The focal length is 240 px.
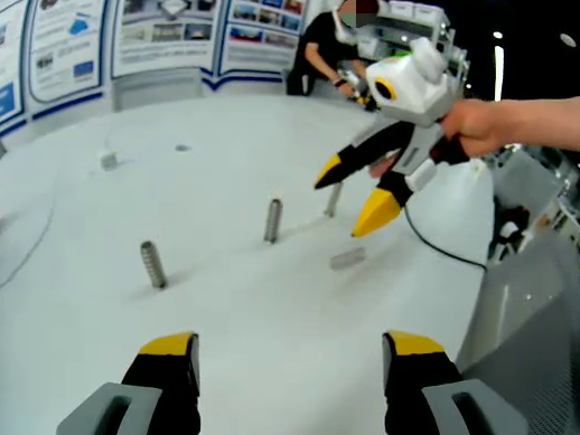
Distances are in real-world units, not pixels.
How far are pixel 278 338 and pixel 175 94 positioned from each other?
41.80 inches

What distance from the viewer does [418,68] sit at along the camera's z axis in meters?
0.16

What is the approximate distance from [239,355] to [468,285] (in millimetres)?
336

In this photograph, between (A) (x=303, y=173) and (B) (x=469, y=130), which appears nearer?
(B) (x=469, y=130)

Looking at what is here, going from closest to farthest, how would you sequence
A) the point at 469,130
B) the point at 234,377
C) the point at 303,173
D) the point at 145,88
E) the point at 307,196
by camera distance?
the point at 234,377, the point at 469,130, the point at 307,196, the point at 303,173, the point at 145,88

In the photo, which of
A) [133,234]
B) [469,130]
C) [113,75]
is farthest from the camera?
[113,75]

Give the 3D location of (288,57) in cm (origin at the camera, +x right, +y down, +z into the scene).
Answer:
(-1.4, -180.4, 224.2)

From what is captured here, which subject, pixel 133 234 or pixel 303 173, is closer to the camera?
pixel 133 234

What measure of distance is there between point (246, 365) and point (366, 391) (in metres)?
0.11

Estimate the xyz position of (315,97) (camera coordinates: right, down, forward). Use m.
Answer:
(0.165, -0.785, 1.413)

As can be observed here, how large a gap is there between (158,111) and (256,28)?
1.85 meters

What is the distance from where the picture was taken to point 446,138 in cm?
18.9

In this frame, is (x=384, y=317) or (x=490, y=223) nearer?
(x=384, y=317)

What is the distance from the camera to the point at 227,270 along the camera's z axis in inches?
9.60

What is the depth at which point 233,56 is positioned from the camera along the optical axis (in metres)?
1.87

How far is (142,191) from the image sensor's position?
0.33m

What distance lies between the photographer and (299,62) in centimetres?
134.1

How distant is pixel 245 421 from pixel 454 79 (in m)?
3.64

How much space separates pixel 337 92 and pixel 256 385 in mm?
1759

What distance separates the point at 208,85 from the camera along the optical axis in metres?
1.92

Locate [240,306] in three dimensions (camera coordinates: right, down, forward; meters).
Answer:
(-0.047, 0.085, 0.212)

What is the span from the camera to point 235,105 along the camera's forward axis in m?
0.87

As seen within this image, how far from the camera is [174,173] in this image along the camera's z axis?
0.38 meters
